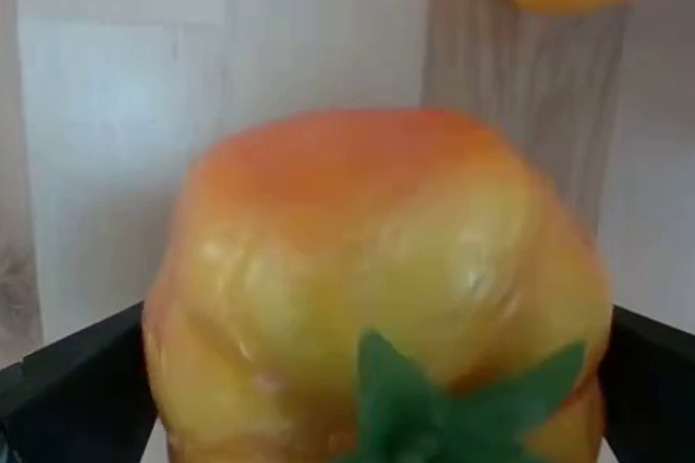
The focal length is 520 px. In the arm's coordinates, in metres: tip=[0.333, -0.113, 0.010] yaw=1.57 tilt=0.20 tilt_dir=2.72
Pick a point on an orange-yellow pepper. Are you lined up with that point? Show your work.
Orange-yellow pepper: at (382, 315)
Going straight down, the gripper lands at: (369, 322)
Gap right in the picture ≈ -0.005 m (measured in the arm's xy plane; from this camera angle, the point appears right of the landing spot)
Gap up in the picture ≈ 0.016 m
Picture right, in the arm's axes = (cos(yaw), sin(yaw)) = (cos(1.57), sin(1.57)) = (0.001, 1.000)
Picture up, in the arm's axes = (-sin(yaw), cos(yaw)) = (-1.000, 0.001)
Move = gap right × picture right + gap up × picture up = -0.005 × (0.001, 1.000) + 0.016 × (-1.000, 0.001) = (-0.016, -0.005) m
Goal = tip + move = (0.333, -0.113) + (-0.016, -0.005) = (0.317, -0.118) m
Length of the move = √((-0.016)² + (-0.005)²) = 0.017 m
Lined up (within 0.02 m)? 0.017 < 0.02, so yes
